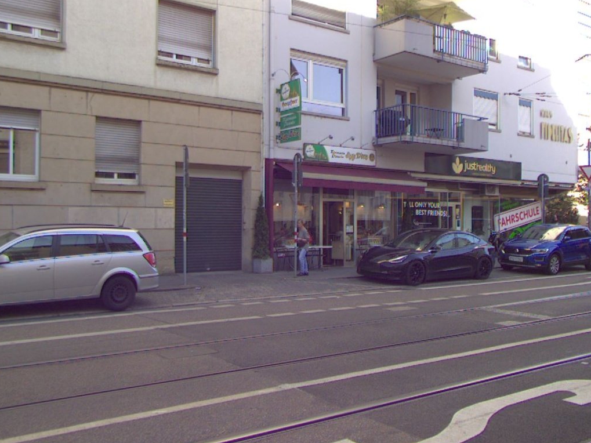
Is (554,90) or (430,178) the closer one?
(430,178)

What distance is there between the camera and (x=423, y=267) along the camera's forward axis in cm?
1541

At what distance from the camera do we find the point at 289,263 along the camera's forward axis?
17.8 m

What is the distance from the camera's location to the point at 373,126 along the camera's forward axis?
2112cm

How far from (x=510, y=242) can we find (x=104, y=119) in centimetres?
1316

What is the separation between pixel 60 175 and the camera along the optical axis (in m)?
13.5

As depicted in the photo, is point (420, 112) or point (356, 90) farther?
point (420, 112)

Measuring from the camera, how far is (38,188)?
521 inches

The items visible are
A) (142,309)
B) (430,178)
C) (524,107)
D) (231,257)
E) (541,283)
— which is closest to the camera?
(142,309)

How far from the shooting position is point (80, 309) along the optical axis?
1016cm

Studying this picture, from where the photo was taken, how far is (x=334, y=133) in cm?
1858

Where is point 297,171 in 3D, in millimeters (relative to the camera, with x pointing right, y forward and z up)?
(53, 15374, 1281)

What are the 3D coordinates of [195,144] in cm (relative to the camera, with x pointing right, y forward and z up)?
(-276, 1563, 205)

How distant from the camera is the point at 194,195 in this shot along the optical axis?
631 inches

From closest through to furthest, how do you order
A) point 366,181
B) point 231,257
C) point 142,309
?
point 142,309, point 231,257, point 366,181

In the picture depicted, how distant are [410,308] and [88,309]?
224 inches

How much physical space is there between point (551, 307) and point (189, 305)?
6.26 meters

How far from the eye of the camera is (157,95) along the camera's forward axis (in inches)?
587

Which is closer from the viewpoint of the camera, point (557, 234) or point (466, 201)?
point (557, 234)

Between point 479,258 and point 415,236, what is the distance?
1906mm

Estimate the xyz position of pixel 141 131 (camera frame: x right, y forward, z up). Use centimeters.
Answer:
(-401, 1468, 226)

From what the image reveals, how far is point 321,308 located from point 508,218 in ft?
63.7

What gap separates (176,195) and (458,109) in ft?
39.9
